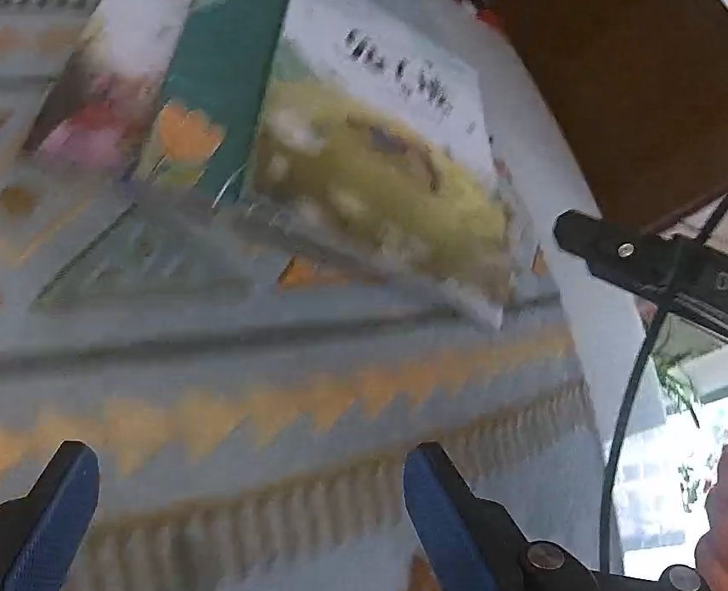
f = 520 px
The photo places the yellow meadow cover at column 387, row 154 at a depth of eleven inches.
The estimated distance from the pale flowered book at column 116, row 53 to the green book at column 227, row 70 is two inches.
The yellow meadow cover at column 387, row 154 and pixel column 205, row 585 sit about nine inches from each other.
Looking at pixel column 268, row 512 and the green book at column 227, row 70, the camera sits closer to pixel column 268, row 512.
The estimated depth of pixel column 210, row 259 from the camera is eight inches.
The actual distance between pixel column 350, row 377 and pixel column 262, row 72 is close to six inches.
